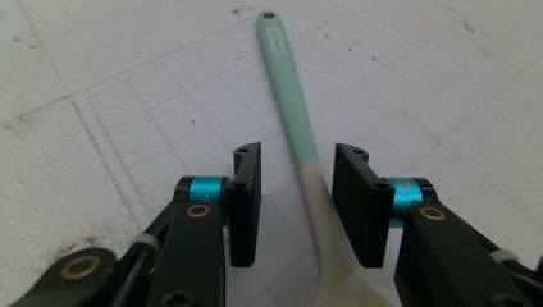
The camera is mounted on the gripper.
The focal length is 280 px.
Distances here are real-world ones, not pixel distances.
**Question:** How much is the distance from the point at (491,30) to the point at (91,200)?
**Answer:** Roughly 23.8 cm.

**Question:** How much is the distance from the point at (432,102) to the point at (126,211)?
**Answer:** Roughly 14.9 cm.

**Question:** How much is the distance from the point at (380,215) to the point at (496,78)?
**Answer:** Roughly 13.6 cm.

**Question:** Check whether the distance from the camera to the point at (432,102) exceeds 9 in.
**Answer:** nope

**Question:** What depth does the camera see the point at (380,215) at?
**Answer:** Close to 7.1 cm.

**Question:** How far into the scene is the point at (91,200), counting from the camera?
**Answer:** About 10.8 cm.

